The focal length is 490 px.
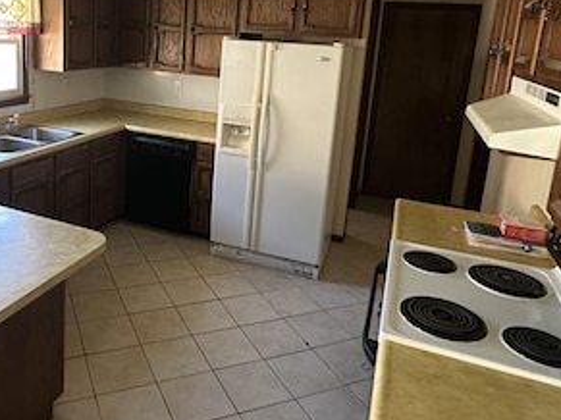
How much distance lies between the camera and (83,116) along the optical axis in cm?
404

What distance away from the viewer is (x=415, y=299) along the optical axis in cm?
178

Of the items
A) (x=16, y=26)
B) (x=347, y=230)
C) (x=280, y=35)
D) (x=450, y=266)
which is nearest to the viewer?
(x=450, y=266)

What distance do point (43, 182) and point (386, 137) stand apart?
139 inches

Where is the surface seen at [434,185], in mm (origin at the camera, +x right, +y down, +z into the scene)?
(1490, -315, 5348)

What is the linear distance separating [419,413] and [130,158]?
324 centimetres

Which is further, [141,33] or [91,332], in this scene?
[141,33]

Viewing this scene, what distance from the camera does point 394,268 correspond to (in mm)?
2022

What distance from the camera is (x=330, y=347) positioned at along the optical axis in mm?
3025

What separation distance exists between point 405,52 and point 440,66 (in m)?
0.34

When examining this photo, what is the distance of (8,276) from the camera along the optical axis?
1524mm

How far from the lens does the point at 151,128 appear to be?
3.87m

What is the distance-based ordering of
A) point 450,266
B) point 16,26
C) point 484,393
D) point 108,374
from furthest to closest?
1. point 16,26
2. point 108,374
3. point 450,266
4. point 484,393

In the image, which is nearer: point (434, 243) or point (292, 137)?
point (434, 243)

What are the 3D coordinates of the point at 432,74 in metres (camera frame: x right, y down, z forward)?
(1.44, -1.39, 4.98)

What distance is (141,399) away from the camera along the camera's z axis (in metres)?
2.37

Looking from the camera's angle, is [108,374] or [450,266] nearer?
[450,266]

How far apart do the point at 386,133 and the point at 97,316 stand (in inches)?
140

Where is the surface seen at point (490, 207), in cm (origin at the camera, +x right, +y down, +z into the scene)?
(131, -7, 352)

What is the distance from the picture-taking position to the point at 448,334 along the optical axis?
160 cm

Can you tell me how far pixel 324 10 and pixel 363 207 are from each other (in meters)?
2.37

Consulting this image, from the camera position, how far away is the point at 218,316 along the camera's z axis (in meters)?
3.11

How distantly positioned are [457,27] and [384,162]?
1.50 m
